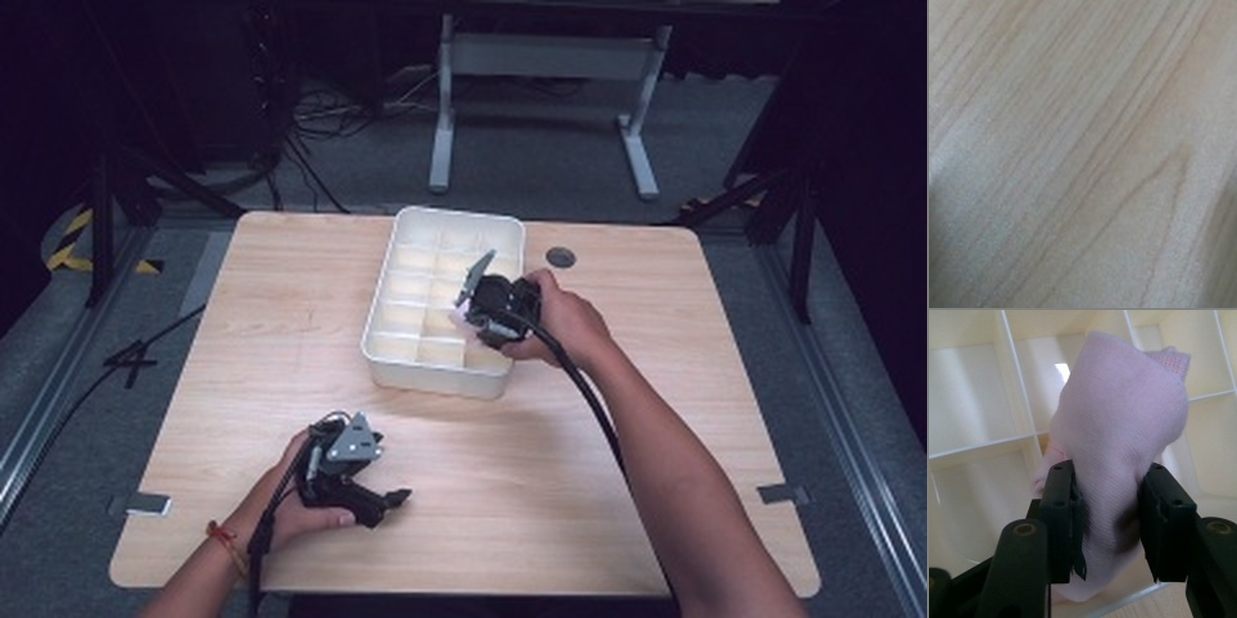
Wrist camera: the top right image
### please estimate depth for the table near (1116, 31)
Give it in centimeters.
I'd say 12.5 cm.

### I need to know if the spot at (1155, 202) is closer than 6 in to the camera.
Yes

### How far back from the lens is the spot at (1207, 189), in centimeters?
Somewhere near 10.6 cm.

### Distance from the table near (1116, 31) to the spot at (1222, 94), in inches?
I'd say 1.2 in.

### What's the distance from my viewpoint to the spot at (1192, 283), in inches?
I'd estimate 3.8 in.

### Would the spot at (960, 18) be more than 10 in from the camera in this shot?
No

